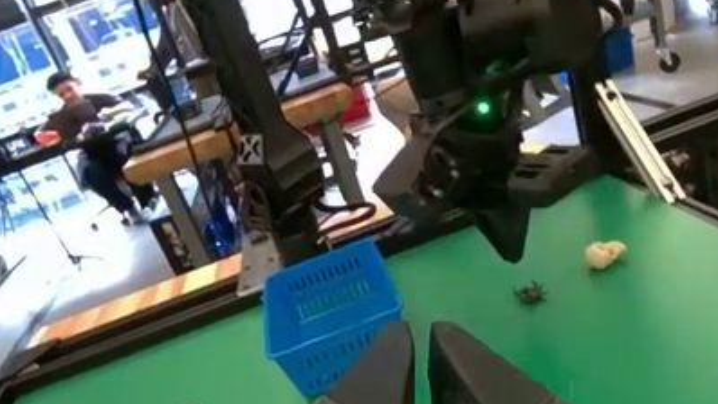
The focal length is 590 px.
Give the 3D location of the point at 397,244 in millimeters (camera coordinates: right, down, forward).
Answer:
(44, 49, 659)

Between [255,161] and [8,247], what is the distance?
3.625 m

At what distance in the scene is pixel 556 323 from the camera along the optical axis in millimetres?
458

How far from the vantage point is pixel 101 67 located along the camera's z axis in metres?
3.577

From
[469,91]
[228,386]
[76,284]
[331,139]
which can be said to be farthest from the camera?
[76,284]

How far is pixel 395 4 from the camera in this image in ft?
1.362

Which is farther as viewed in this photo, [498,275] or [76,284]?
[76,284]

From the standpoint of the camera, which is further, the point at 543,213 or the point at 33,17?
the point at 33,17

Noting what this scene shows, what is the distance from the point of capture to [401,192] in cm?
43.3

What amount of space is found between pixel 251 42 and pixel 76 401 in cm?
40.4

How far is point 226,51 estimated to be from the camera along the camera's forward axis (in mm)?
583

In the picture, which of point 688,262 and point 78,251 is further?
point 78,251

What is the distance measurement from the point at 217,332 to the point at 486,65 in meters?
0.401

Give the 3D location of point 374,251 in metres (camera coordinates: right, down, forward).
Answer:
(0.014, 0.047, 0.541)

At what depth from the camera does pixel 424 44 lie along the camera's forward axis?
41.8 cm

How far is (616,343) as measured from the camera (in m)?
0.414

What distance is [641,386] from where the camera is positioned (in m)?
0.369

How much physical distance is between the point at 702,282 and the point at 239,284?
463 millimetres

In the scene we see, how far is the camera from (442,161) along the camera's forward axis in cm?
42.5

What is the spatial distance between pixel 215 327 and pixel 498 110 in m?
0.393

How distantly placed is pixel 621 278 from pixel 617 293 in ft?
0.067

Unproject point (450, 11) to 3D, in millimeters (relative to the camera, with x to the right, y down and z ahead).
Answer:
(62, -129, 407)

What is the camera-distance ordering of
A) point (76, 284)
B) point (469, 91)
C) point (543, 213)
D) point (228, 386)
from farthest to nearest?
point (76, 284) > point (543, 213) > point (228, 386) > point (469, 91)
